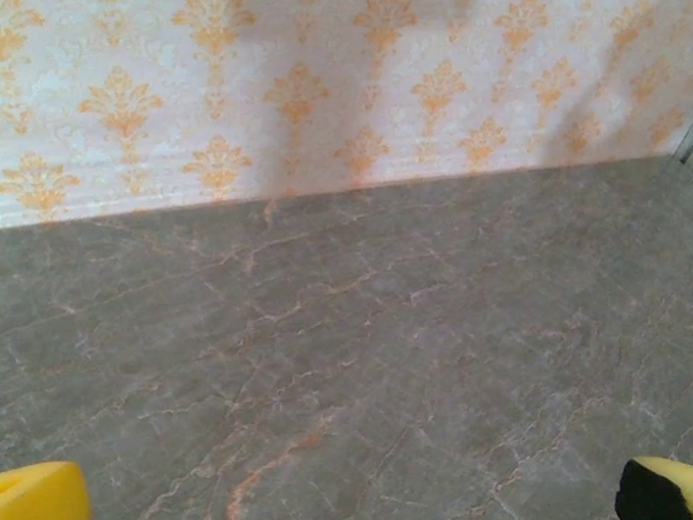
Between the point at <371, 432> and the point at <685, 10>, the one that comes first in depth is the point at <371, 432>.
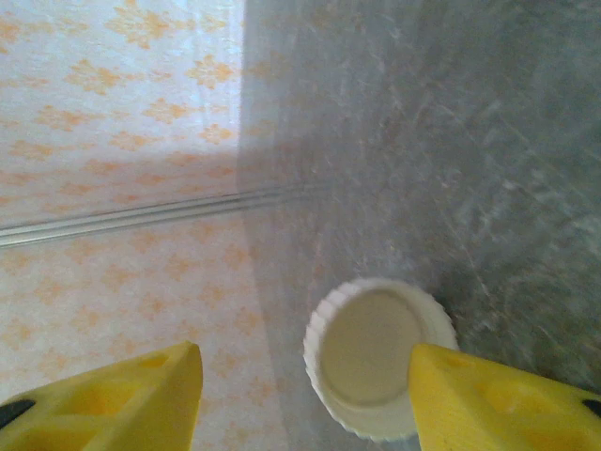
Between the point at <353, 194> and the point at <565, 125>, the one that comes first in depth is the point at <565, 125>.
